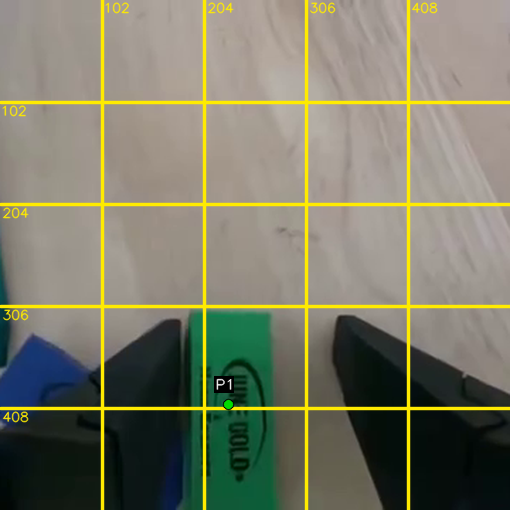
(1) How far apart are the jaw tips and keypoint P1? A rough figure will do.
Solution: 20 millimetres.
